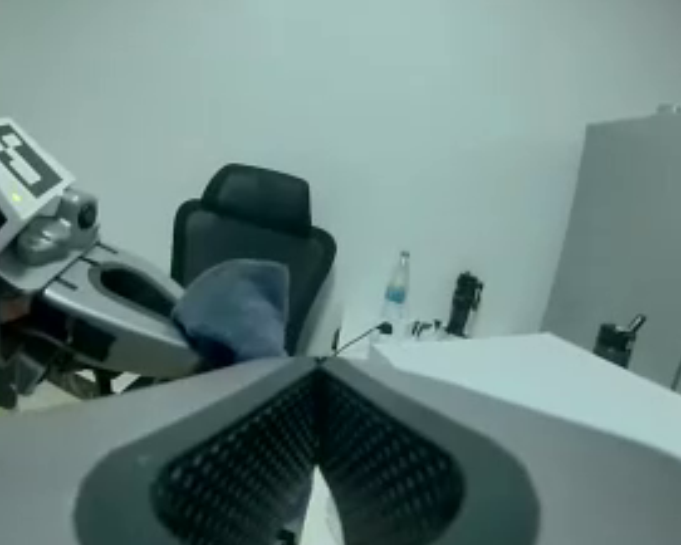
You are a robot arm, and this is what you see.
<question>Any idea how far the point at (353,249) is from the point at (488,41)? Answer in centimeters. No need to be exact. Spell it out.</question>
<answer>Eighty-three centimetres</answer>
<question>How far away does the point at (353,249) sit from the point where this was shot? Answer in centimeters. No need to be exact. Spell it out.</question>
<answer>One hundred twenty-four centimetres</answer>
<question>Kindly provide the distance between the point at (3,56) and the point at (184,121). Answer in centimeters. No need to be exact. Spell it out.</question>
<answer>One hundred eight centimetres</answer>
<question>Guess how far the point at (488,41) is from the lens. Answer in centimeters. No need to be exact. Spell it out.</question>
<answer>One hundred five centimetres</answer>
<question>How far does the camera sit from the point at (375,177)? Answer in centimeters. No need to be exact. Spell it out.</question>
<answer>One hundred eighteen centimetres</answer>
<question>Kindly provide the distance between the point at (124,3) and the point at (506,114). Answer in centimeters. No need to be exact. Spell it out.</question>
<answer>One hundred forty-nine centimetres</answer>
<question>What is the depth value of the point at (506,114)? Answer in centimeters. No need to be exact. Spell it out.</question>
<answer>One hundred ten centimetres</answer>
